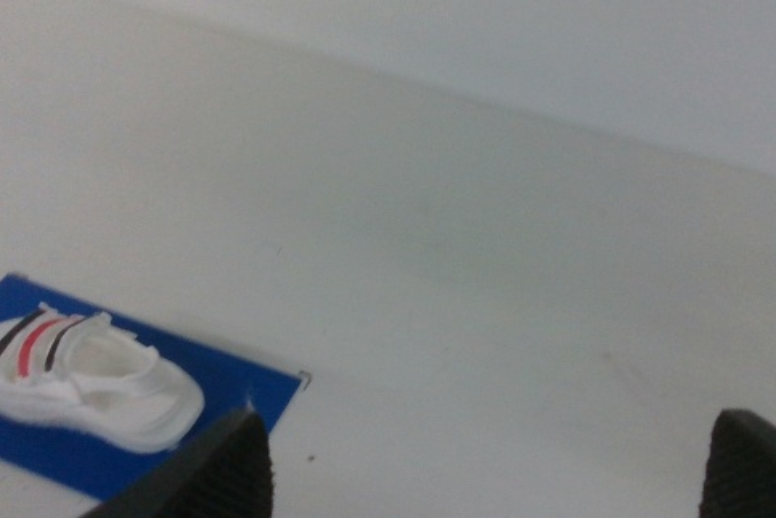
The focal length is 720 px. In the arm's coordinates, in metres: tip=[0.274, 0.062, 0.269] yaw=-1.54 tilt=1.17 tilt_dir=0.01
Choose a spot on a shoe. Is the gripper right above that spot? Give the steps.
Shoe: at (84, 388)
Going straight down, the gripper lands: below the image
Error right in the image ≈ -0.181 m
Error up in the image ≈ 0.155 m
Image right, in the arm's axes = (cos(yaw), sin(yaw)) = (cos(-1.54), sin(-1.54)) = (0.031, -1.000)
Image up, in the arm's axes = (-sin(yaw), cos(yaw)) = (1.000, 0.031)
Move = error right · image right + error up · image up = -0.181 · (0.031, -1.000) + 0.155 · (1.000, 0.031) = (0.149, 0.186) m
Target = tip + move = (0.274, 0.062) + (0.149, 0.186) = (0.423, 0.248) m
Distance to move = √(0.149² + 0.186²) = 0.238 m
Lined up (within 0.02 m)? 0.238 ≥ 0.02, so no
